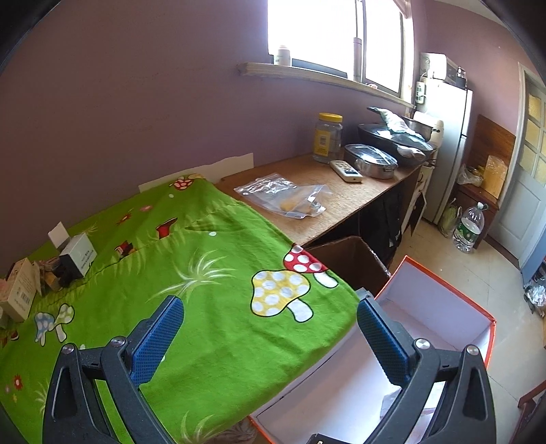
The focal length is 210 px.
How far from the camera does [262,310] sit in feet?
0.634

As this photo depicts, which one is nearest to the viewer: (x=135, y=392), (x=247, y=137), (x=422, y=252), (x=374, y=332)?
(x=135, y=392)

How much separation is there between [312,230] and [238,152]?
303mm

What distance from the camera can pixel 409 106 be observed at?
1032mm

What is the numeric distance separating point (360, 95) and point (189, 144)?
0.751 metres

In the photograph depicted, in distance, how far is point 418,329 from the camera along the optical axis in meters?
0.298

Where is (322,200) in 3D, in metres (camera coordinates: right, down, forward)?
(0.111, -0.073, 0.423)

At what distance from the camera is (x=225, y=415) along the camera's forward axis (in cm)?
11.6

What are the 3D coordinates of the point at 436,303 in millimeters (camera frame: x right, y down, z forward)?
(295, 117, 269)

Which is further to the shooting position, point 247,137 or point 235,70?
point 247,137

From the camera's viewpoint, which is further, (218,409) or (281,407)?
(281,407)

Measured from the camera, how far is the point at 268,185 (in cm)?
45.0

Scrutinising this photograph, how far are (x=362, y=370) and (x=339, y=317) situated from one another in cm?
17.3

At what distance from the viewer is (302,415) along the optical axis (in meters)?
0.211

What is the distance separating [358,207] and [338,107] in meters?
0.488

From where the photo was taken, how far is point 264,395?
0.133 m

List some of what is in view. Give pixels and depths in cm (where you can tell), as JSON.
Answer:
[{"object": "white packet", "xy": [388, 401]}, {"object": "brown carton", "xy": [351, 256], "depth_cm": 53.6}, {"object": "wooden counter", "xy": [341, 195], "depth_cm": 45.2}, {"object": "jar", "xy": [327, 138], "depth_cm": 54.9}, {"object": "plastic bag", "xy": [286, 195], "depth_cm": 41.9}, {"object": "remote", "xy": [346, 170], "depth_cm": 52.6}]

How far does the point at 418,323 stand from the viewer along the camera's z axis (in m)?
0.307
